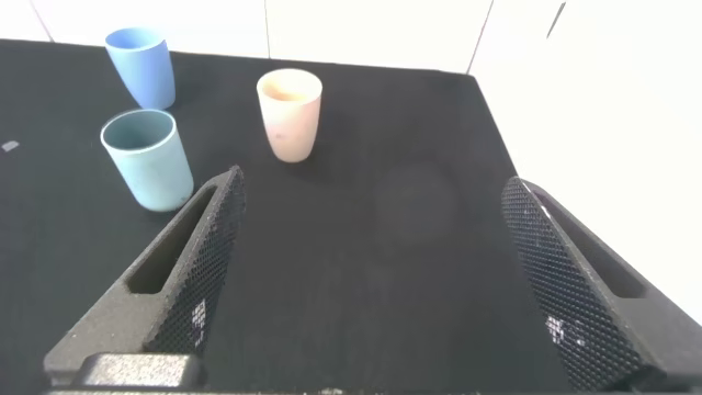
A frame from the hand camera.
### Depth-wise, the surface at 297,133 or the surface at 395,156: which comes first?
the surface at 297,133

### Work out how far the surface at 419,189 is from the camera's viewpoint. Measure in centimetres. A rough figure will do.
48 centimeters

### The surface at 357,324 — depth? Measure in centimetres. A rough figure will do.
35 centimeters

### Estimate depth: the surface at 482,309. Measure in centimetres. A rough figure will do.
37 centimeters

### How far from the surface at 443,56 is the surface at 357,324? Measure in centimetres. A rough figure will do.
55 centimeters

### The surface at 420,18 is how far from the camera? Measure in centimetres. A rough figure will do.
64 centimeters

